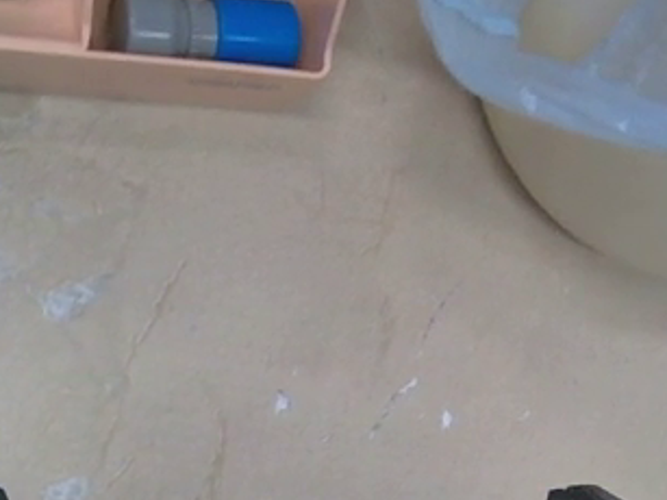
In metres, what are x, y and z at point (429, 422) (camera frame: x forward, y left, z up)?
(0.375, -0.039, -0.071)

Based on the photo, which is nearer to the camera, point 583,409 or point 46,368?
point 46,368

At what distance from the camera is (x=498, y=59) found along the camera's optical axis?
0.288m

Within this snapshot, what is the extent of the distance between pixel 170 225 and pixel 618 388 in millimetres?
210

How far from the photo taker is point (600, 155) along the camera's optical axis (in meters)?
0.342

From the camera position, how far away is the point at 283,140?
1.206 feet

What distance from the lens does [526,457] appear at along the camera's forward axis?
1.280ft

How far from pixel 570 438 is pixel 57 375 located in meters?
0.217

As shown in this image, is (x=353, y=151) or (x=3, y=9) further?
(x=353, y=151)

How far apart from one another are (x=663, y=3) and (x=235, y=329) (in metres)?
0.183

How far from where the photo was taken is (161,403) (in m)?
0.336

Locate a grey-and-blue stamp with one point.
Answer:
[209,29]

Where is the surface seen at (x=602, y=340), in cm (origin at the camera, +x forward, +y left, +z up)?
(41.2, -12.0, -4.0)

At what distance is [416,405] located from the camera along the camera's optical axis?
37.4 cm

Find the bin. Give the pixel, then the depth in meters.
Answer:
(663,218), 0.341 meters

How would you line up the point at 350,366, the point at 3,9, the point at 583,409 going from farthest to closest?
1. the point at 583,409
2. the point at 350,366
3. the point at 3,9

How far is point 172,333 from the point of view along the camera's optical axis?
0.341 metres

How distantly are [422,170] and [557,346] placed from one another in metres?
0.097

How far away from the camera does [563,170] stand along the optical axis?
36.6 centimetres
